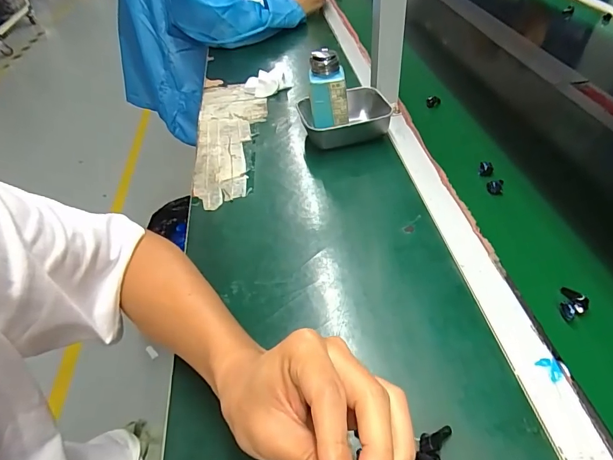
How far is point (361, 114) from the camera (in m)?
0.599
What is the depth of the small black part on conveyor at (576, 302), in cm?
39.1
